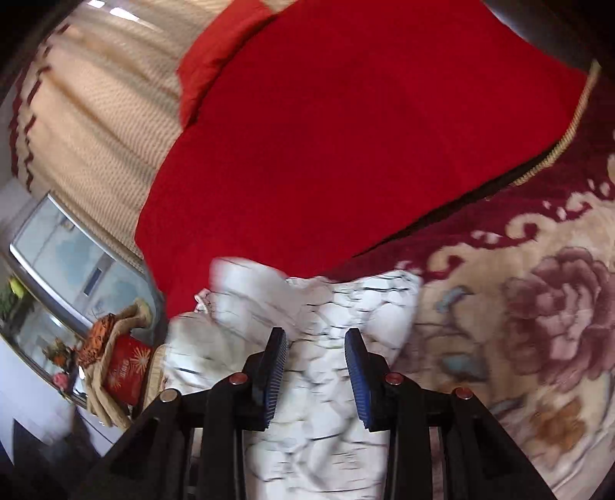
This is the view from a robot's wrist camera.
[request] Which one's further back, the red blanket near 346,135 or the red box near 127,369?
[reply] My answer is the red box.
